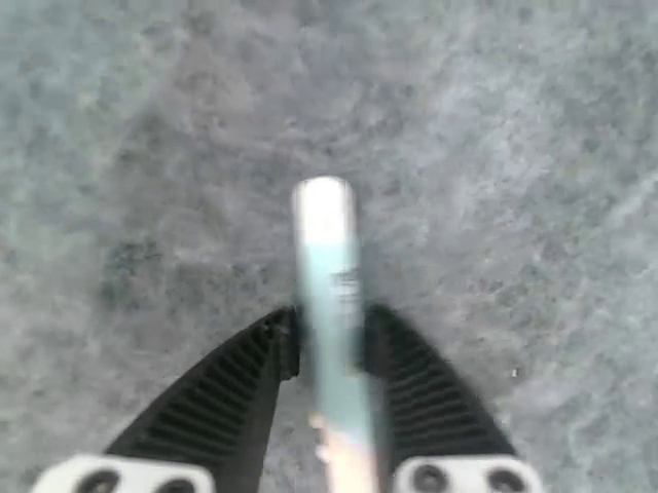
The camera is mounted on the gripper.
Would you say point [134, 70] sits under 20 centimetres away from the camera? Yes or no?
yes
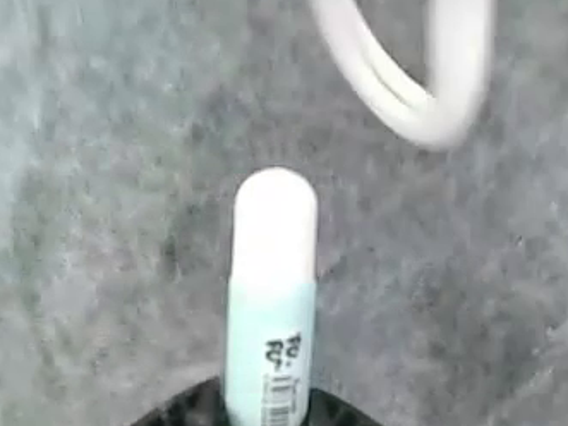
Would you say point [484, 243] sits under 48 centimetres away from the camera? Yes or no?
yes
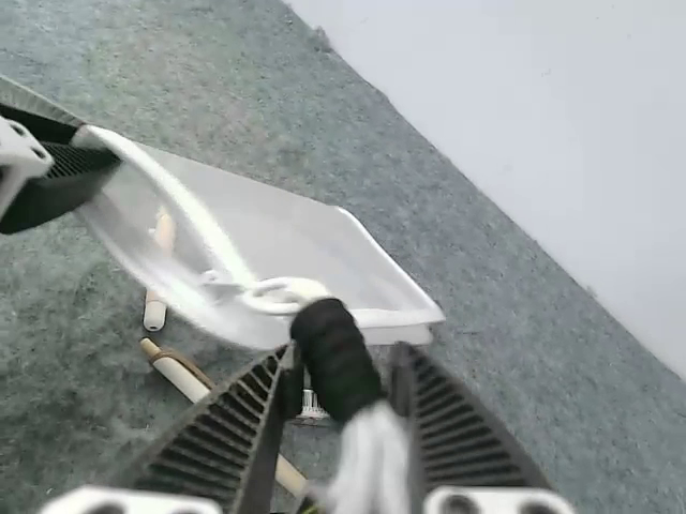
Would you say point [486, 114] sits under 100 centimetres away from the camera? Yes or no?
yes
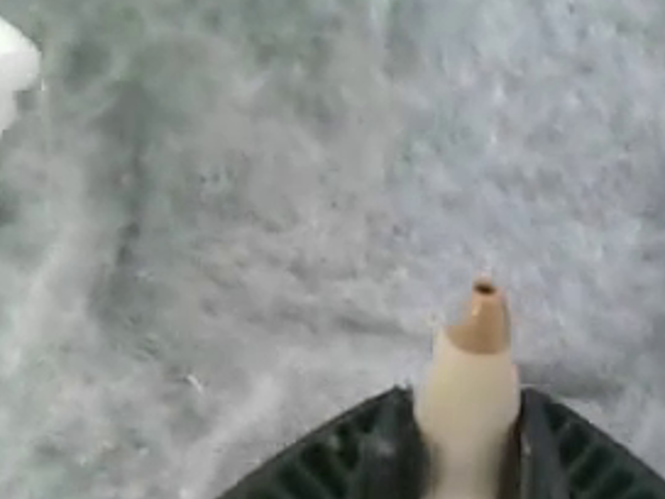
Would you say point [541, 473] sits under 5 centimetres away from the camera? Yes or no?
no
